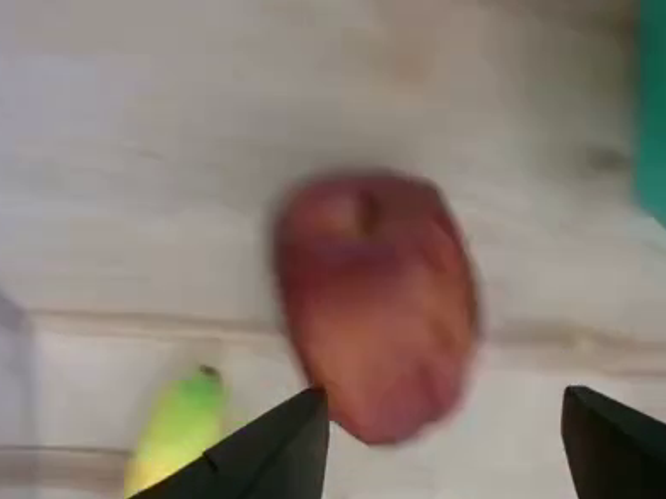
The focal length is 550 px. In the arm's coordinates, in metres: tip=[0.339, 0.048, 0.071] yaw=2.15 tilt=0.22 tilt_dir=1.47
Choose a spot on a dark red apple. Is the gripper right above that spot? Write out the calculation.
Dark red apple: pixel (374, 274)
Spot straight below the gripper: (412, 310)
Error right in the picture ≈ -0.008 m
Error up in the picture ≈ 0.009 m
Picture right, in the arm's axes = (cos(yaw), sin(yaw)) = (cos(2.15), sin(2.15)) = (-0.547, 0.837)
Picture up, in the arm's axes = (-sin(yaw), cos(yaw)) = (-0.837, -0.547)
Move = error right × picture right + error up × picture up = -0.008 × (-0.547, 0.837) + 0.009 × (-0.837, -0.547) = (-0.003, -0.012) m
Target = tip + move = (0.339, 0.048) + (-0.003, -0.012) = (0.336, 0.036) m
Distance to move = √((-0.003)² + (-0.012)²) = 0.012 m
Lined up (within 0.02 m)? 0.012 < 0.02, so yes
